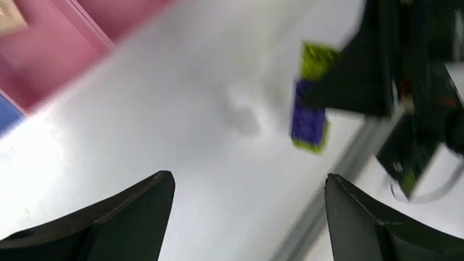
Input: i need the depth for the purple-blue brick
Output: 11.5 inches
Input: Is the purple-blue brick to your left, gripper-wise?
Output: no
